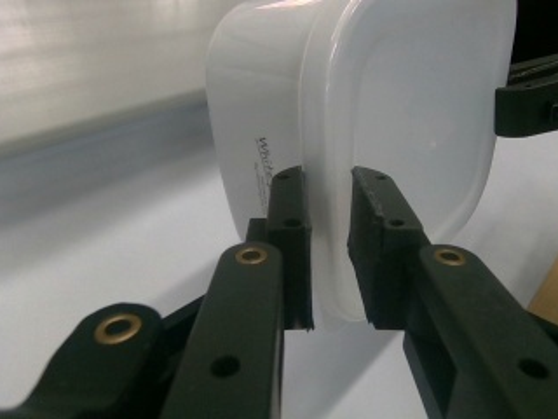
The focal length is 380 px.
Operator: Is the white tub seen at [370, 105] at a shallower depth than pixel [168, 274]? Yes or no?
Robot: yes
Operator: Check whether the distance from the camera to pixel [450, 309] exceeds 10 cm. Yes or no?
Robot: no
